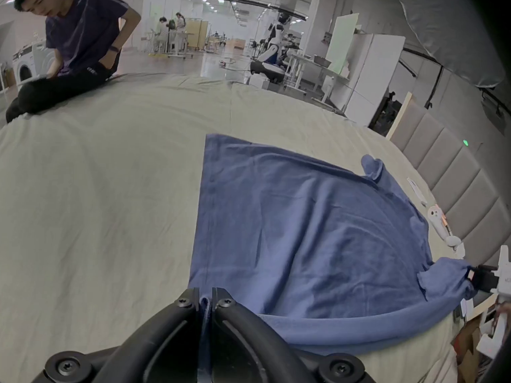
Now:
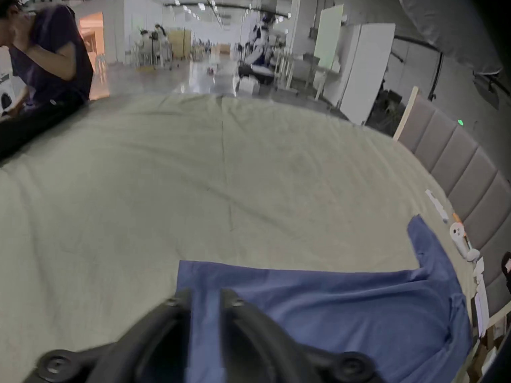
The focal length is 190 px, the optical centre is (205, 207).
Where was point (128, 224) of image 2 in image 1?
[162, 144]
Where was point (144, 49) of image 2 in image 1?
[160, 37]
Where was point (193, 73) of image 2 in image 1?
[206, 64]
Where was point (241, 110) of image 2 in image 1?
[247, 94]
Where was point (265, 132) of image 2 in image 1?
[264, 110]
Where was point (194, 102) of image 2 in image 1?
[210, 84]
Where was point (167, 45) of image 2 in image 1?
[183, 34]
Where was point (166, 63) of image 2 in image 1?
[180, 52]
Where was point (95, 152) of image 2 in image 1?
[131, 108]
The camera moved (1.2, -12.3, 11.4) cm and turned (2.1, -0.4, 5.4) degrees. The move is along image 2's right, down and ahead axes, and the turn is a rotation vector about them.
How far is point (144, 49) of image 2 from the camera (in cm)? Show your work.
In image 1: (160, 37)
Lens distortion: too large to triangulate
Depth: about 410.1 cm
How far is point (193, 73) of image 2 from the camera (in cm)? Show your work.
In image 1: (206, 64)
Lens distortion: too large to triangulate
Depth: about 368.2 cm
